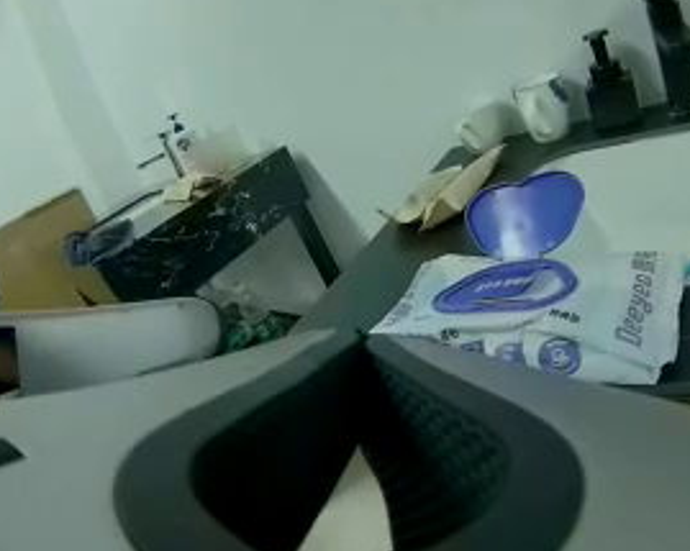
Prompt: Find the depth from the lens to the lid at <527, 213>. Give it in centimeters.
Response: 31.3 cm

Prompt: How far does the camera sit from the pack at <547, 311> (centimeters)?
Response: 22.4 cm

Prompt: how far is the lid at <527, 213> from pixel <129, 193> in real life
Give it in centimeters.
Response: 164.9 cm

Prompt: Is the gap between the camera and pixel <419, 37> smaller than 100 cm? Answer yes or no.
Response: yes

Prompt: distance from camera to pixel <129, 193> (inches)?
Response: 60.4 in

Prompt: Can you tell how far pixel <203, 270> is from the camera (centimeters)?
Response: 76.7 cm

